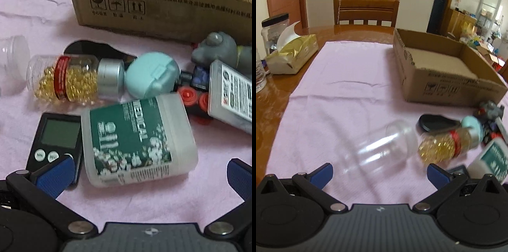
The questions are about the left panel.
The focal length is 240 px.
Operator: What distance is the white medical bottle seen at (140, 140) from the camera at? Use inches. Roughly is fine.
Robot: 7in
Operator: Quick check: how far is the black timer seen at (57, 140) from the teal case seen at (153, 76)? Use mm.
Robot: 108mm
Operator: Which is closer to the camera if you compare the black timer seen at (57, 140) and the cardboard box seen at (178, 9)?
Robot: the black timer
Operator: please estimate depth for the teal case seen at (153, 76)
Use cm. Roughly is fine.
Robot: 23cm
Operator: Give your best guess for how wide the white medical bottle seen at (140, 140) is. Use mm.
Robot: 80mm
